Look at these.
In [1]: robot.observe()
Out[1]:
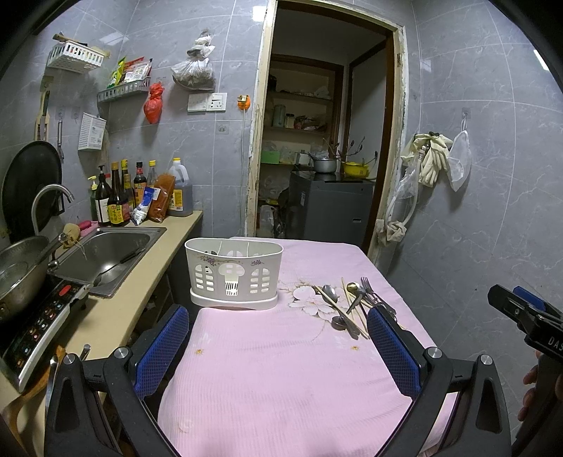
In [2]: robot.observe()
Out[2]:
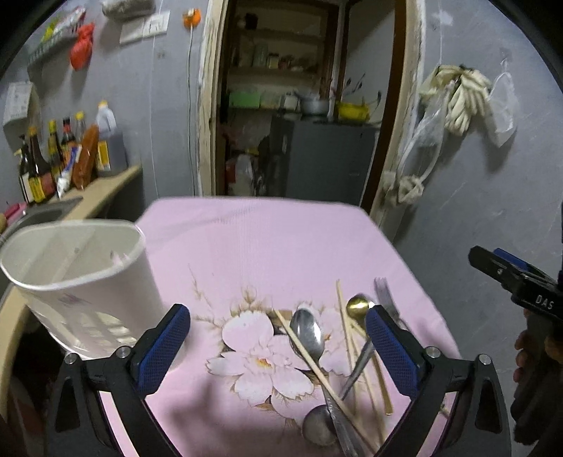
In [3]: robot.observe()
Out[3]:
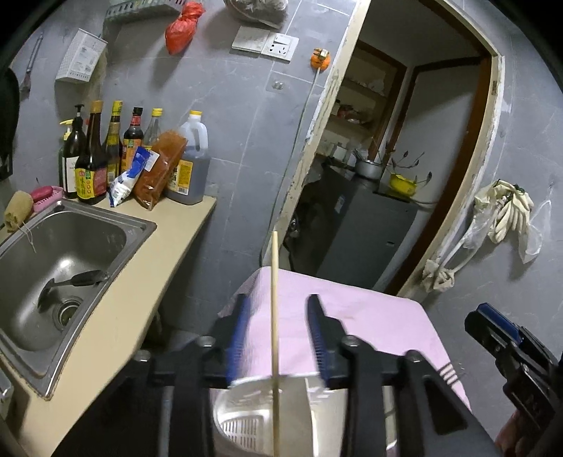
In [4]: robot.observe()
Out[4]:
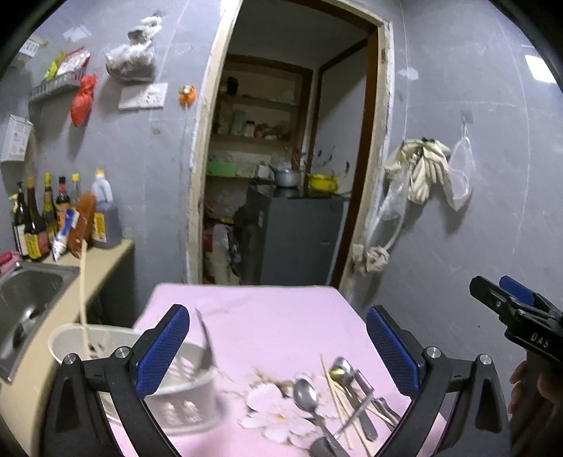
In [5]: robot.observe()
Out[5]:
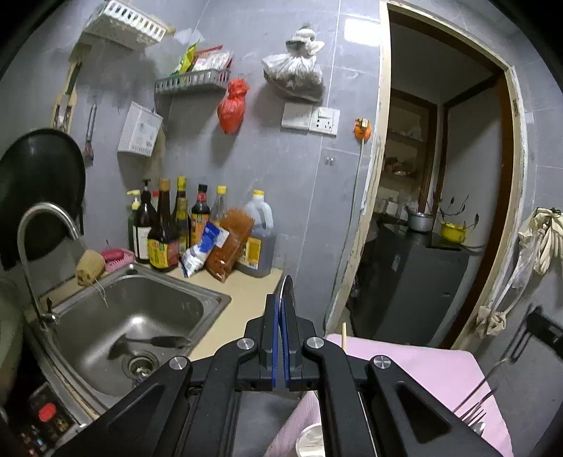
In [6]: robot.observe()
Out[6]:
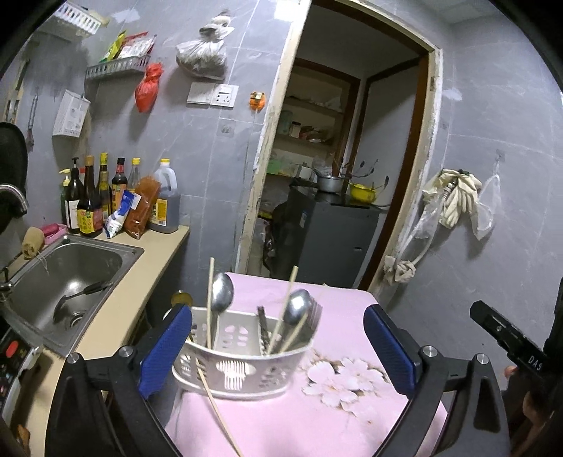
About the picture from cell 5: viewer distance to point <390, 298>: 108.8 centimeters.
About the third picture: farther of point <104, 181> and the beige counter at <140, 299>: Point <104, 181>.
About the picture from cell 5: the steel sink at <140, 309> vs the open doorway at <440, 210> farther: The open doorway.
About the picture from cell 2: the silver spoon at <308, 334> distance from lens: 20.6 centimeters.
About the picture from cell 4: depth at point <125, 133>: 51.5 centimeters.
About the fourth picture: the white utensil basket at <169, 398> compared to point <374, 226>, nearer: The white utensil basket at <169, 398>.
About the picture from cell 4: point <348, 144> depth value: 128.6 centimeters.
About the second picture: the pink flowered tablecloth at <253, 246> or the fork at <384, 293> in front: The fork.
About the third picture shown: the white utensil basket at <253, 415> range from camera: 18.7 centimeters.
